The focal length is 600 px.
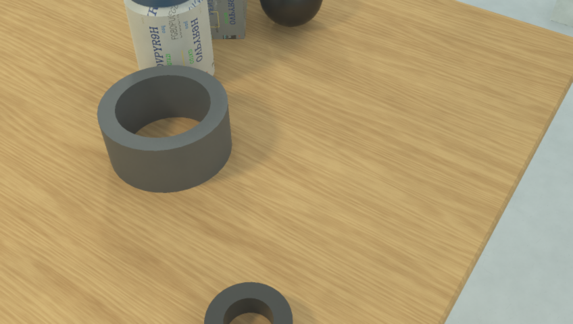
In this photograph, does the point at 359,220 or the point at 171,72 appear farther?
the point at 171,72

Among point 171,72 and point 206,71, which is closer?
point 171,72

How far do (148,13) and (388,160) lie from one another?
233mm

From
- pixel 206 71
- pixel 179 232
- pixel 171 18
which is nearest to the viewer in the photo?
pixel 179 232

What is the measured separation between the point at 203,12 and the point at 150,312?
25.7cm

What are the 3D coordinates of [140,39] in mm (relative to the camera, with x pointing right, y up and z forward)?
(-125, 106, 520)

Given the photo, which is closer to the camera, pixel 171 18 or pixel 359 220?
pixel 359 220

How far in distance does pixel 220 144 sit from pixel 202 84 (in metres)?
0.06

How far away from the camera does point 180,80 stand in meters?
0.51

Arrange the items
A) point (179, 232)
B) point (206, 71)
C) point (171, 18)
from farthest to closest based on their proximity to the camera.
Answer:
point (206, 71) → point (171, 18) → point (179, 232)

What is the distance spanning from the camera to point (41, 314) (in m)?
0.41

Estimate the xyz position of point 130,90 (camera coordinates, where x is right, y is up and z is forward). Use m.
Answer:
(-0.130, 0.059, 0.500)

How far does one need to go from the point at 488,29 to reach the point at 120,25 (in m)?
0.39

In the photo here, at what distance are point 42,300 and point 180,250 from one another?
0.325 ft

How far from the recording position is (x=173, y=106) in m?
0.53

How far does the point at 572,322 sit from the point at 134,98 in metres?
1.06

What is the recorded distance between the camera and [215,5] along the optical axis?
59.6cm

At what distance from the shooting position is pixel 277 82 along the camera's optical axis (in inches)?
22.74

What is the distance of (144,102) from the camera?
520mm

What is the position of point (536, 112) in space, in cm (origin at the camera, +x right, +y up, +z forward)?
(22.6, 4.5, 54.6)

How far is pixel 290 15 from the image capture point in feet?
1.98

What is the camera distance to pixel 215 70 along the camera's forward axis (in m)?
0.59

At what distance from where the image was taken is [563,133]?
5.218 ft
